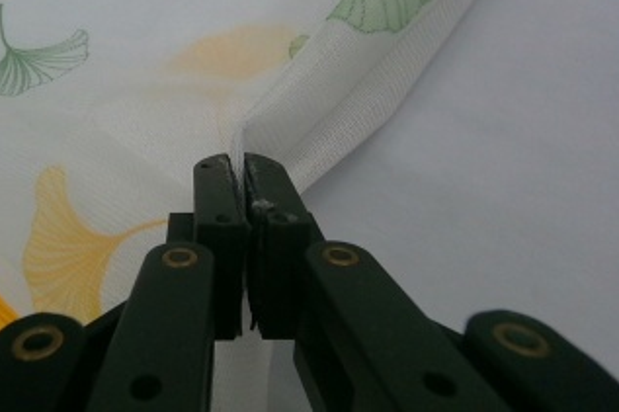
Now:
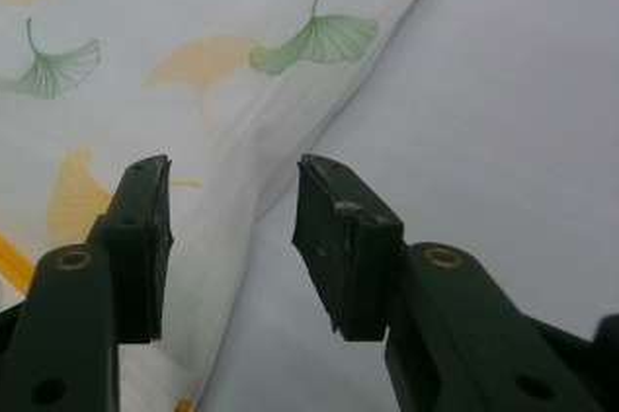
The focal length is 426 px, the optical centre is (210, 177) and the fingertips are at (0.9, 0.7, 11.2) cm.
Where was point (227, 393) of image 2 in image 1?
out of view
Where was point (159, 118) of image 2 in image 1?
[152, 123]
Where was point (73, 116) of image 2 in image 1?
[48, 122]
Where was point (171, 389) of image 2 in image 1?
out of view
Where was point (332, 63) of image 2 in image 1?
[373, 33]
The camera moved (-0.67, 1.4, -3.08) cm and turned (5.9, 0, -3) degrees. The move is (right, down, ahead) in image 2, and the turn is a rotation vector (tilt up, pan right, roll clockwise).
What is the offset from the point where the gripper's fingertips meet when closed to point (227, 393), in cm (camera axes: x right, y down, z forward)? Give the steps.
Same point in image 1: out of view, so can't triangulate
Estimated depth ≈ 13.8 cm
Right of the camera = (x − centre x) × depth / focal length = (227 − 210) × 13.8 / 426 = 0.6 cm
Down from the camera = (y − centre y) × depth / focal length = (393 − 177) × 13.8 / 426 = 7.0 cm
Offset = (right, down, depth) − fingertips = (0.6, 7.0, 13.8) − (0.9, 0.7, 11.2) = (-0.3, 6.3, 2.6) cm
If I closed now, would that point be between the fingertips? no
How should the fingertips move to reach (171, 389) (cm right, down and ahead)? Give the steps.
Same point in image 1: out of view, so can't triangulate
Estimated depth ≈ 14.2 cm
Right of the camera = (x − centre x) × depth / focal length = (171 − 210) × 14.2 / 426 = -1.3 cm
Down from the camera = (y − centre y) × depth / focal length = (389 − 177) × 14.2 / 426 = 7.1 cm
Offset = (right, down, depth) − fingertips = (-1.3, 7.1, 14.2) − (0.9, 0.7, 11.2) = (-2.2, 6.4, 3.0) cm
If I closed now, would that point be between the fingertips? no
